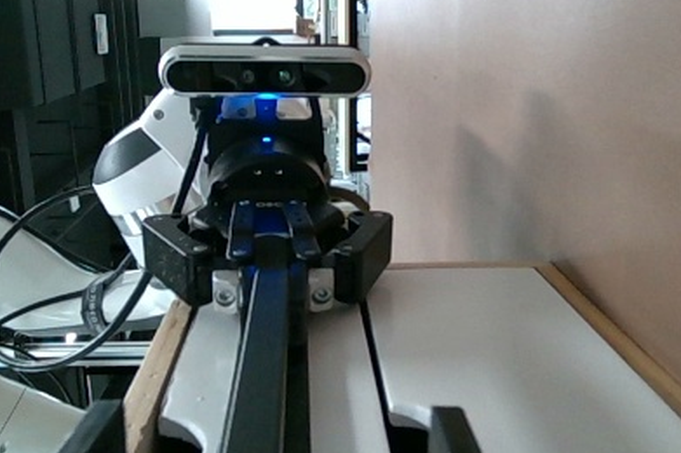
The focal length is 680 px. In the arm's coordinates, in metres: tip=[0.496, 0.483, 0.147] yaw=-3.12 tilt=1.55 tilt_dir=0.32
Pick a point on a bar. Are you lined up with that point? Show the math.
Bar: at (260, 392)
Where the gripper would land if lowered straight down: (280, 431)
Gap right in the picture ≈ -0.019 m
Gap up in the picture ≈ -0.004 m
Picture right, in the arm's axes = (cos(yaw), sin(yaw)) = (cos(-3.12), sin(-3.12)) = (-1.000, -0.022)
Picture up, in the arm's axes = (-sin(yaw), cos(yaw)) = (0.022, -1.000)
Move = gap right × picture right + gap up × picture up = -0.019 × (-1.000, -0.022) + (-0.004) × (0.022, -1.000) = (0.019, 0.004) m
Target = tip + move = (0.496, 0.483) + (0.019, 0.004) = (0.515, 0.487) m
Length of the move = √(0.019² + 0.004²) = 0.019 m
Lined up (within 0.02 m)? 0.019 < 0.02, so yes
